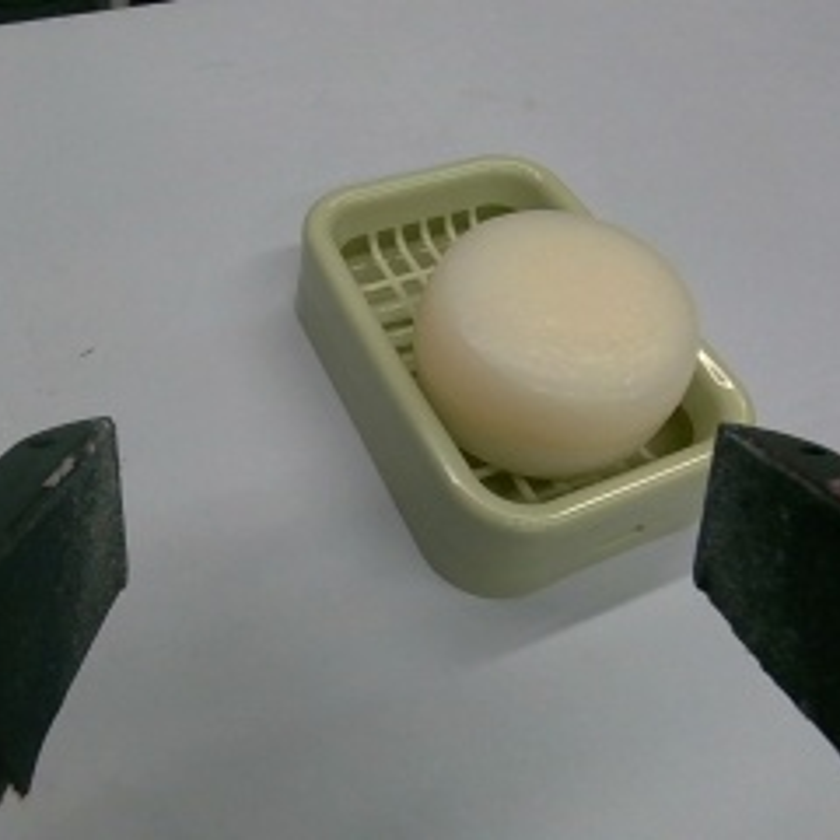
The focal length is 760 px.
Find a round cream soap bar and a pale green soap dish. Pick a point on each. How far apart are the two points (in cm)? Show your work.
Round cream soap bar: at (554, 327), depth ≈ 17.1 cm
Pale green soap dish: at (509, 530), depth ≈ 16.6 cm
Difference in the image plane ≈ 4.7 cm
Depth difference = 17.1 - 16.6 = 0.5 cm
Distance = √(difference in the image plane² + depth difference²) = √(4.7² + 0.5²) = 4.7 cm
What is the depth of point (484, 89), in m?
0.317
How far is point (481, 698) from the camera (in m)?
0.174
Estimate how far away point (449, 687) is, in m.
0.175
